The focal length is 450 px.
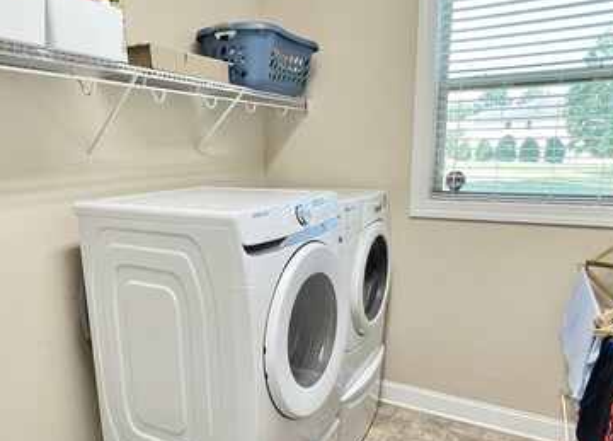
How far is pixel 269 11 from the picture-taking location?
2.58 m

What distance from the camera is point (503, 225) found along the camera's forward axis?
85.3 inches

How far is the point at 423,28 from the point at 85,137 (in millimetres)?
1569

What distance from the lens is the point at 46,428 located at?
1.45 meters

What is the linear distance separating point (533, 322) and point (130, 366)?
180 cm

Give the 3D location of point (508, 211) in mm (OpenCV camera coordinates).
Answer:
(913, -26, 2140)

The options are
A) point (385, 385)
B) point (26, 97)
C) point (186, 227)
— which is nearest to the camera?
point (186, 227)

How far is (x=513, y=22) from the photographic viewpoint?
2100mm

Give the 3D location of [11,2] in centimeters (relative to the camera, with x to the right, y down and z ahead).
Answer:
(-65, -47, 100)

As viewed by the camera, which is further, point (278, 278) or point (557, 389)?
point (557, 389)

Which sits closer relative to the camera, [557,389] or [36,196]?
[36,196]

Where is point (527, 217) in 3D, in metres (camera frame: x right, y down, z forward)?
(0.98, 0.00, 2.11)

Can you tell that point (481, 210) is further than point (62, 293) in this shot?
Yes

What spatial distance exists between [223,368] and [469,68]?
1.77 meters

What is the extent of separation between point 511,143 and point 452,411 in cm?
138

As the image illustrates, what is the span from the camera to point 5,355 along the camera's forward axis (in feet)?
4.34

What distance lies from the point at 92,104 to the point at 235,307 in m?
0.97

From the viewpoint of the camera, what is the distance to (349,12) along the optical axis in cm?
237

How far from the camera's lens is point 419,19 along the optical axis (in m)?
2.23

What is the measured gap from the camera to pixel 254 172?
2600 millimetres

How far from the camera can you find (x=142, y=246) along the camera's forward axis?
1272 millimetres

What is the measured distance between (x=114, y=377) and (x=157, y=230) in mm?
568

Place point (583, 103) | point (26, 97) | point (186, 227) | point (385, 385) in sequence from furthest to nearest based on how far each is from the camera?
point (385, 385) > point (583, 103) > point (26, 97) > point (186, 227)
